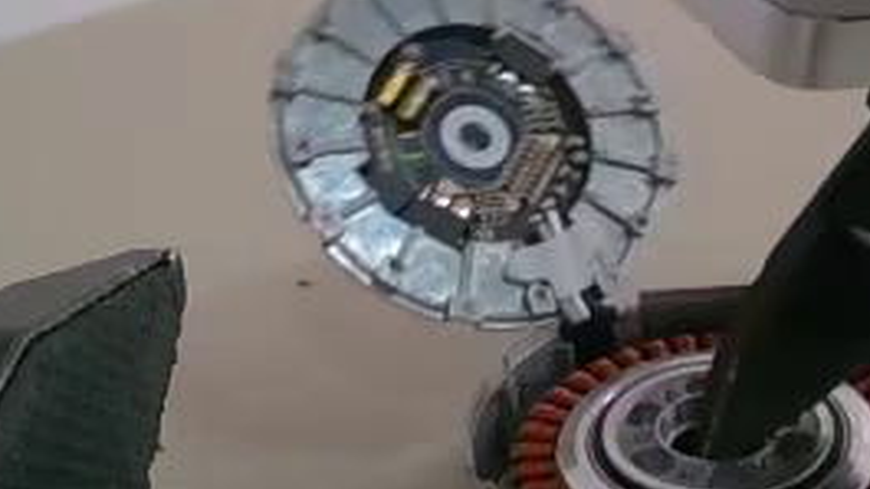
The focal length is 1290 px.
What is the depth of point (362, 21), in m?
0.230
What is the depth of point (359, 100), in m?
0.236
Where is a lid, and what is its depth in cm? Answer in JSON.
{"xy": [477, 155], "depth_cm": 24.5}
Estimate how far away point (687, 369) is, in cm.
24.7
